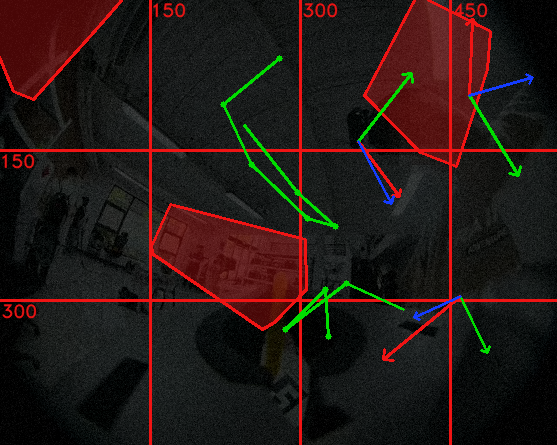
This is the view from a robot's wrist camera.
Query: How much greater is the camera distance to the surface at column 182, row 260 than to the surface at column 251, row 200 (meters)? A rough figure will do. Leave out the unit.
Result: 1.3
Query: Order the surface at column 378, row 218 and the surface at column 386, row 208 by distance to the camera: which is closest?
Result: surface at column 386, row 208
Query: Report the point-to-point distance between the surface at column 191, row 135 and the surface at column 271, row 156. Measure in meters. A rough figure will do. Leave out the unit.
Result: 1.3
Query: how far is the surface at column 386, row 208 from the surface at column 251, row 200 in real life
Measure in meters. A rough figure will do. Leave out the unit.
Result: 3.3
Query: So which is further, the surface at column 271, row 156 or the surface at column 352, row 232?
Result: surface at column 352, row 232
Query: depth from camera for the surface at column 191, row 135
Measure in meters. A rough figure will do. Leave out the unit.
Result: 1.7
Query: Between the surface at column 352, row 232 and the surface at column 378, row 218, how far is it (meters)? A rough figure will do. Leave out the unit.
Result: 0.9
